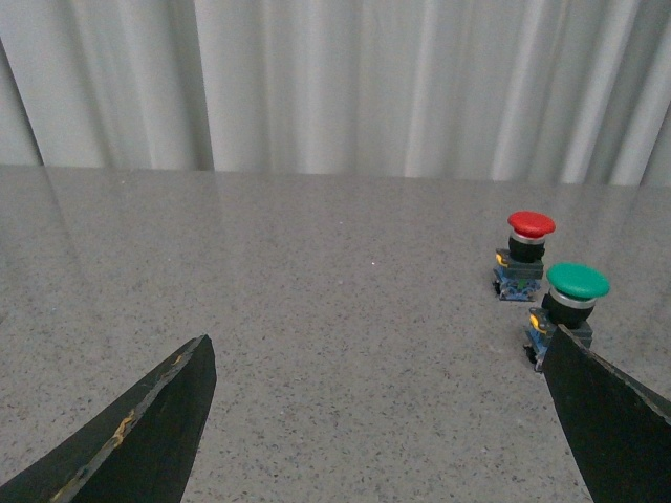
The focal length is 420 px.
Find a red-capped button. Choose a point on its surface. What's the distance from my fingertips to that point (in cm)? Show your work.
Where the fingertips would meet: at (372, 345), depth ≈ 10.2 cm
Red-capped button: at (529, 224), depth ≈ 34.9 cm
Forward = object depth - fingertip depth = 34.9 - 10.2 = 24.7 cm
Right of the fingertips ≈ 15.4 cm
Down from the fingertips ≈ -4.9 cm
Distance = √(forward² + right² + down²) = √(24.7² + 15.4² + (-4.9)²) = 29.5 cm
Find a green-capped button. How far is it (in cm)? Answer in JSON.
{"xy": [577, 280], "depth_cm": 27.7}
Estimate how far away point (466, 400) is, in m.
0.28
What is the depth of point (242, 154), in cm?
69.3
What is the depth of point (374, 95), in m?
0.65
